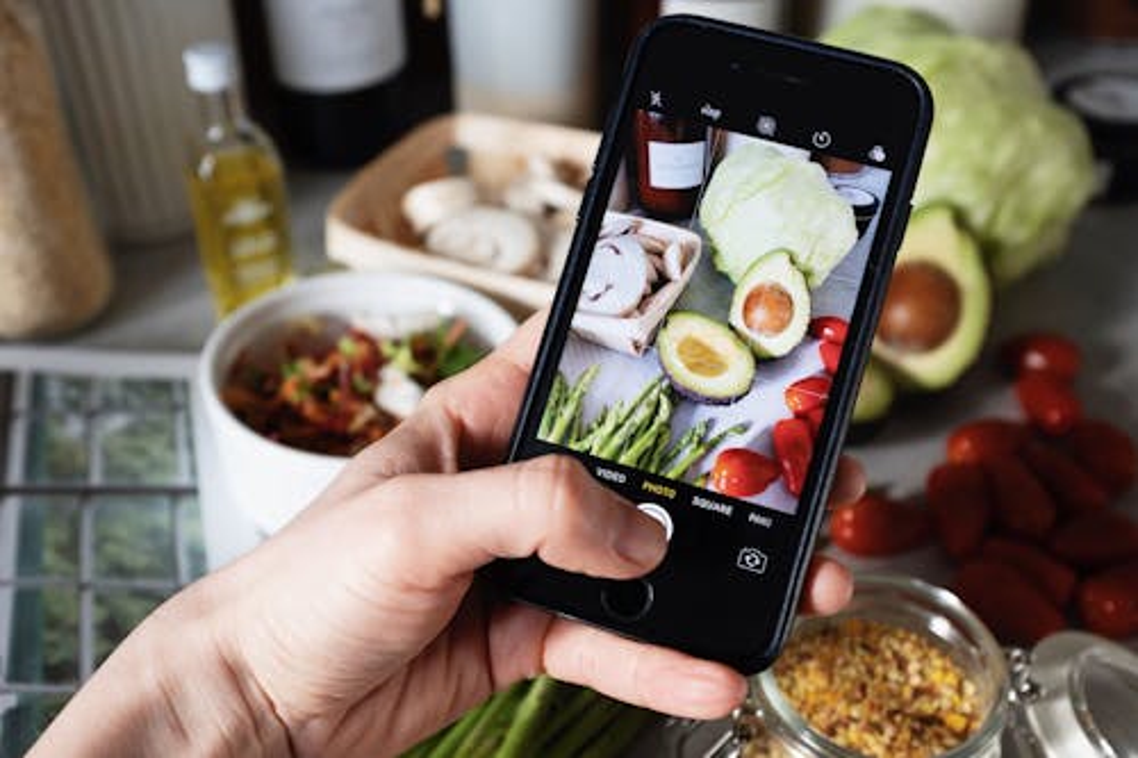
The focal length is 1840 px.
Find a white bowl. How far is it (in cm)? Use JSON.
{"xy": [267, 317], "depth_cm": 91.6}
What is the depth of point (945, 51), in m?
0.976
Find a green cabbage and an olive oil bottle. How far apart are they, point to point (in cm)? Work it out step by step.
Green cabbage: at (986, 137), depth ≈ 95.5 cm
Olive oil bottle: at (235, 187), depth ≈ 99.2 cm
Gap in the image plane ≈ 39.7 cm
Depth gap = 99.2 - 95.5 = 3.7 cm
Straight-line distance = √(gap in the image plane² + depth gap²) = √(39.7² + 3.7²) = 39.9 cm
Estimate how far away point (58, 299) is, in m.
0.994
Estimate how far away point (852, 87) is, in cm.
68.1
